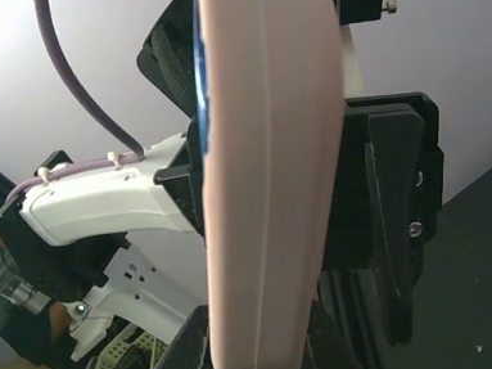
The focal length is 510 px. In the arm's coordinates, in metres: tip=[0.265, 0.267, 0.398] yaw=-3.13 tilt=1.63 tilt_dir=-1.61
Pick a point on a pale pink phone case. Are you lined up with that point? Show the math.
Pale pink phone case: pixel (270, 35)
Where the gripper would land if lowered vertically: below the picture
Offset right in the picture ≈ 0.042 m
Offset up in the picture ≈ -0.029 m (measured parallel to the ground, though from here the point appears above the landing spot)
Picture right, in the arm's axes = (cos(yaw), sin(yaw)) = (cos(-3.13), sin(-3.13)) = (-1.000, -0.012)
Picture up, in the arm's axes = (-sin(yaw), cos(yaw)) = (0.012, -1.000)
Move = offset right × picture right + offset up × picture up = 0.042 × (-1.000, -0.012) + (-0.029) × (0.012, -1.000) = (-0.042, 0.028) m
Target = tip + move = (0.265, 0.267) + (-0.042, 0.028) = (0.223, 0.295) m
Length of the move = √((-0.042)² + 0.028²) = 0.050 m
Lined up (within 0.02 m)? 0.050 ≥ 0.02, so no
